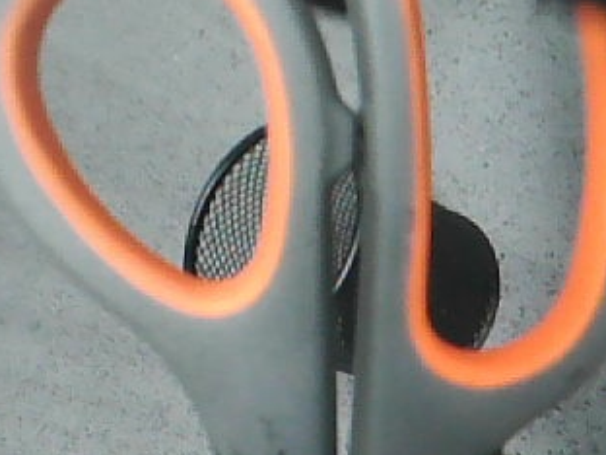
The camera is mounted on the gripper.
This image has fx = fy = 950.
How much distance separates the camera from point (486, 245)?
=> Looks like 39.8cm.
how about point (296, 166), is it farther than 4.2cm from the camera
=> Yes
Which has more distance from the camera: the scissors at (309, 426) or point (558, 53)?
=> It's point (558, 53).
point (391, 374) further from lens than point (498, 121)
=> No
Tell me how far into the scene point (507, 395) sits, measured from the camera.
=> 10.1cm from the camera.
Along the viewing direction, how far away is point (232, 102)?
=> Estimated at 54.9cm.
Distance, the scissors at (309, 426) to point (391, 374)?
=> Approximately 1.1cm.
